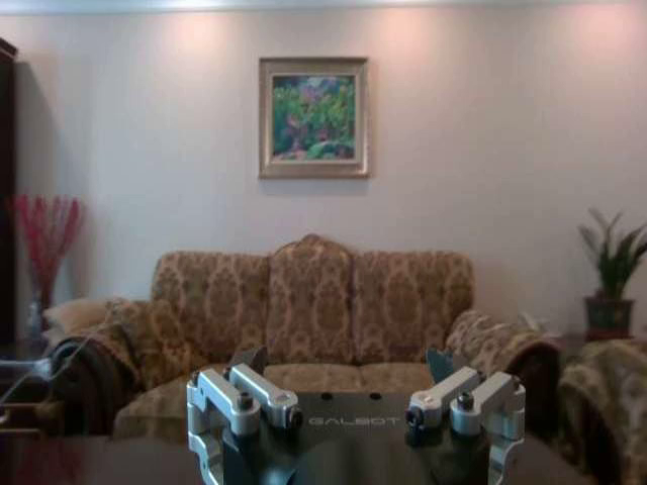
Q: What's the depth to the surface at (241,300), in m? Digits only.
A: 2.014
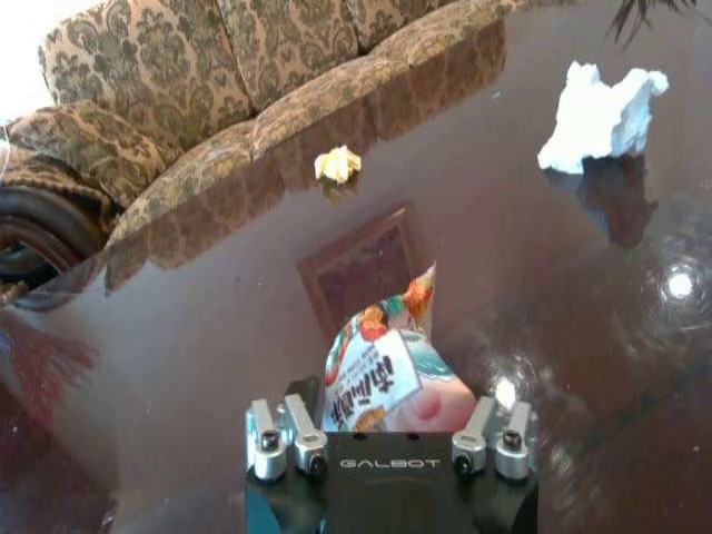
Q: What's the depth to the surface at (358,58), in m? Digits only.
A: 1.500
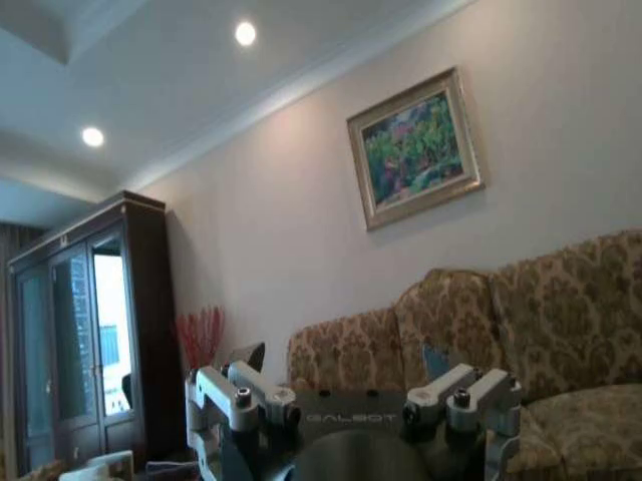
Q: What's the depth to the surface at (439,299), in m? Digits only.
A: 1.854
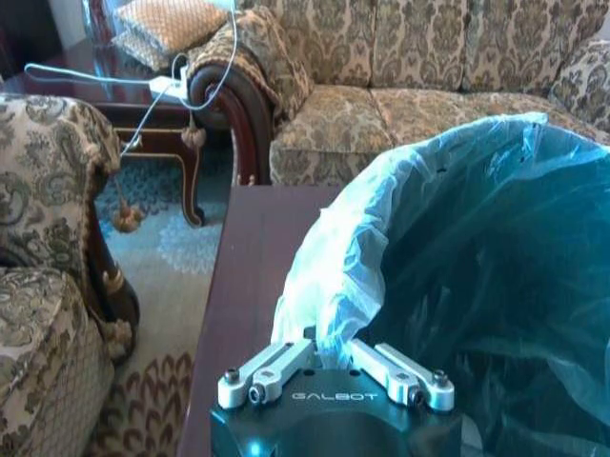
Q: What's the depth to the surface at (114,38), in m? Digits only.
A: 1.630
